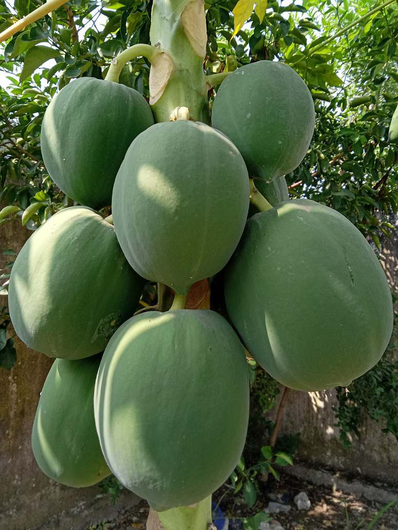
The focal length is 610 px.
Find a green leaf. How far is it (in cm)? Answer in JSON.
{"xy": [36, 59], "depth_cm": 93.2}
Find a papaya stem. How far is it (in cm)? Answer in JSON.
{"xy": [129, 57], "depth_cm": 72.3}
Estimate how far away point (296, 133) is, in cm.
67.0
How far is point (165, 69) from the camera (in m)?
0.719
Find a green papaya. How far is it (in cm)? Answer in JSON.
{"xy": [172, 404], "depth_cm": 56.7}
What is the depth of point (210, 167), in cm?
59.3
